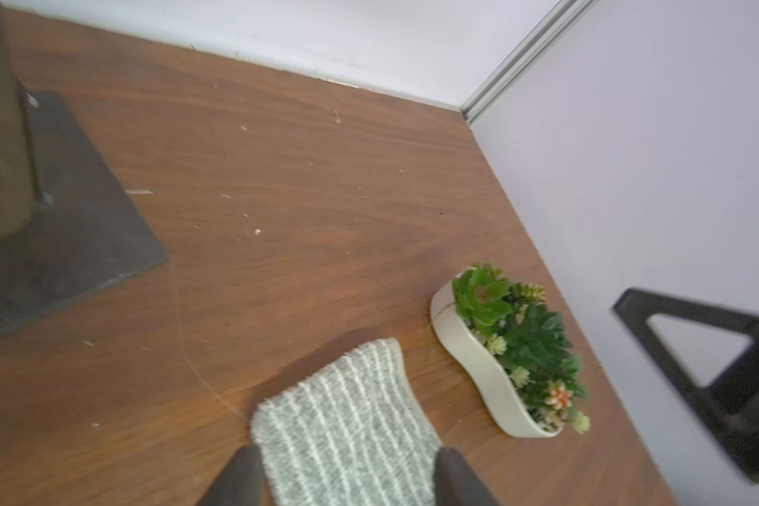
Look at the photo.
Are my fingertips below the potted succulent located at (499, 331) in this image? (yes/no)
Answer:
Yes.
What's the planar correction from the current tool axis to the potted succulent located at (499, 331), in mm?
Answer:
You'd move 142 mm to the right and 125 mm down.
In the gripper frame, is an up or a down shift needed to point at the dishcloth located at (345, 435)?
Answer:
To aim directly at the dishcloth located at (345, 435), the end effector must shift, in its own frame, down.
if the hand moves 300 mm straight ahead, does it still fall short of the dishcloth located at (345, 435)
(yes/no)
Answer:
No.
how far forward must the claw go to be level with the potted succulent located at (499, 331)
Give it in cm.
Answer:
About 19.0 cm along the axis.
